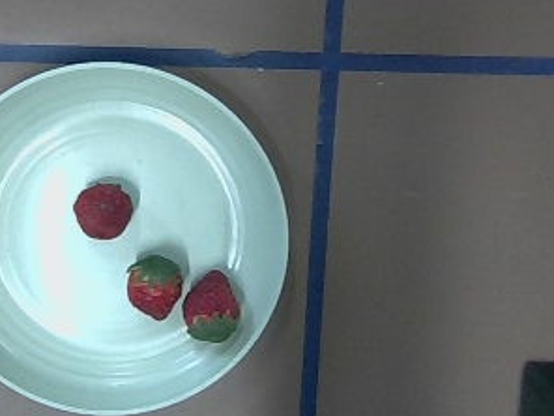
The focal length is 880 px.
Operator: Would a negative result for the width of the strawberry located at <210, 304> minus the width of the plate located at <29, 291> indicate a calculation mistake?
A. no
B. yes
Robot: A
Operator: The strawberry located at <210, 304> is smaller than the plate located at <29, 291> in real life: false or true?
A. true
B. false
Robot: A
